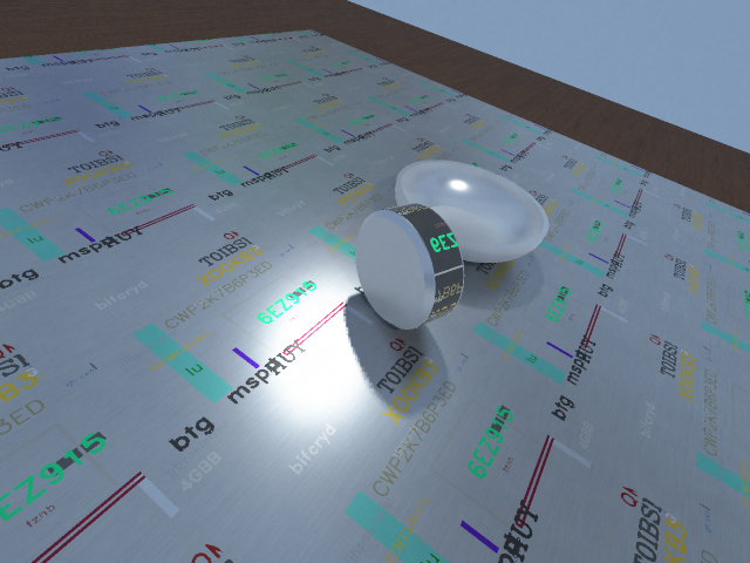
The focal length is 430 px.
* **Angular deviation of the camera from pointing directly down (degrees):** 49
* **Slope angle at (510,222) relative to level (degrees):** 43
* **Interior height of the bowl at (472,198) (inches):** 1.4
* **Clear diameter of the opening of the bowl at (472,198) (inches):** 5.4
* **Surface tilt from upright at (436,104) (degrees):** 90
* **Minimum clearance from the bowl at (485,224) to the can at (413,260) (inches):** 1.4
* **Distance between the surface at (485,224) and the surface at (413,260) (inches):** 8.0
